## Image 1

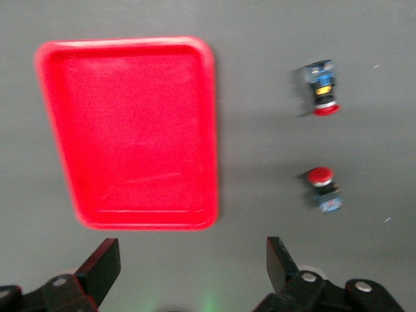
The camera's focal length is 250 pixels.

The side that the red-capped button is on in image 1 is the right.
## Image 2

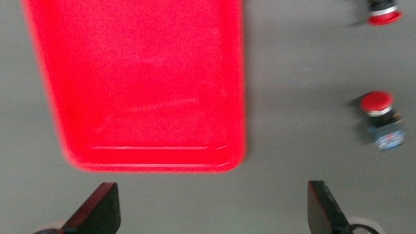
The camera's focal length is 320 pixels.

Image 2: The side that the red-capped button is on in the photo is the right.
